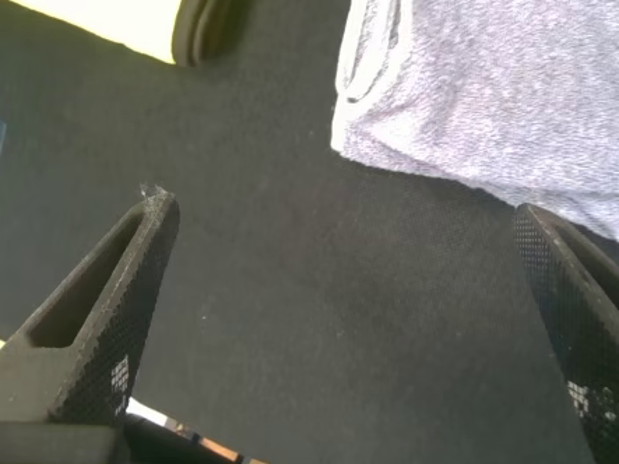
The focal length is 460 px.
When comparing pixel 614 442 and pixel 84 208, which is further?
pixel 84 208

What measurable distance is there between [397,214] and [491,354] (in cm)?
9.8

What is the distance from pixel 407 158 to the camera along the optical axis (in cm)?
23.2

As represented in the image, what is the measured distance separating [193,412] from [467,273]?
202 millimetres

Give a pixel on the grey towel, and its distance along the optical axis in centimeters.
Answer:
(549, 91), 18.0 centimeters

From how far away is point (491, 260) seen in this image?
0.817 feet

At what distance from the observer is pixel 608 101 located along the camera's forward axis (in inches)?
7.04

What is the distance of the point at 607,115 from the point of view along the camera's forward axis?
0.178 m

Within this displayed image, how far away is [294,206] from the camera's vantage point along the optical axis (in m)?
0.263

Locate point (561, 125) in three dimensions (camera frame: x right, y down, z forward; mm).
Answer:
(99, -42, 179)

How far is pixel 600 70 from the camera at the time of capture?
180 mm

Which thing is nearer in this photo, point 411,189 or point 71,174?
point 411,189

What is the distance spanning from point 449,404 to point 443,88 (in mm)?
191

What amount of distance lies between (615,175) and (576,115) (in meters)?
0.028

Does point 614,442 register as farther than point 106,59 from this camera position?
No

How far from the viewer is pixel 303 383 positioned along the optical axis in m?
0.285

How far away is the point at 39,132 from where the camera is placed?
0.284 m

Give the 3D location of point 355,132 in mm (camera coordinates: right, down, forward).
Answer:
(23, -49, 223)
